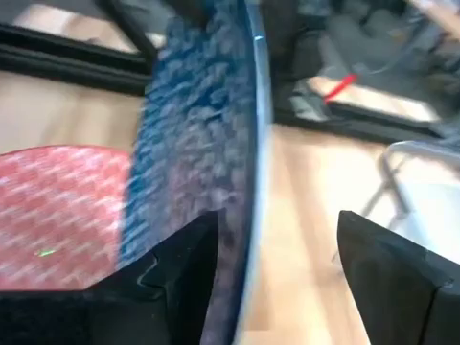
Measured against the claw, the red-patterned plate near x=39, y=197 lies left.
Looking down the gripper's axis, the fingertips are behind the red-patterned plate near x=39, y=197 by 0.12 m.
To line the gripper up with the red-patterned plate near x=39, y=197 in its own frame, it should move 0.18 m to the left and 0.05 m down.
